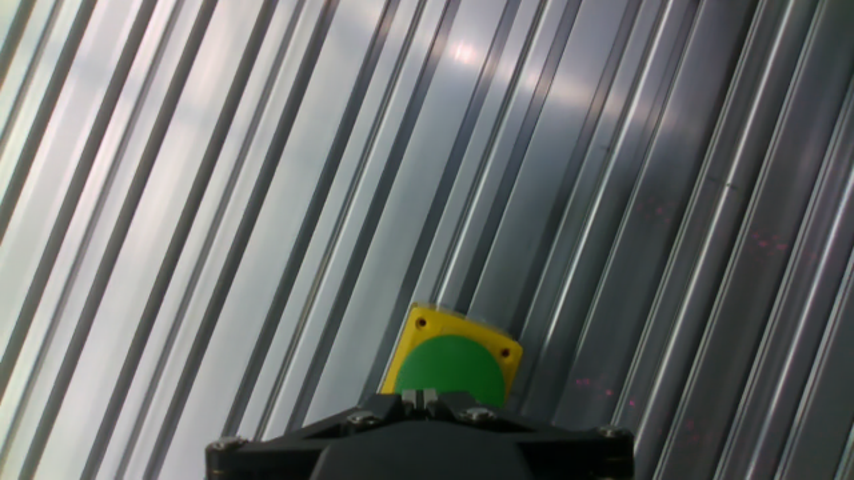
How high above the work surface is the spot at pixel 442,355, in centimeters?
It's 8.9 cm up.
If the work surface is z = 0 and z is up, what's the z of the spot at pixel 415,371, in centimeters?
It's 9.4 cm up.
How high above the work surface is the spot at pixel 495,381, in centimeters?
It's 8.7 cm up.
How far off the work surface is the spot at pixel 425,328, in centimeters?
It's 6.7 cm up.
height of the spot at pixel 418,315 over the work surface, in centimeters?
It's 6.6 cm up.
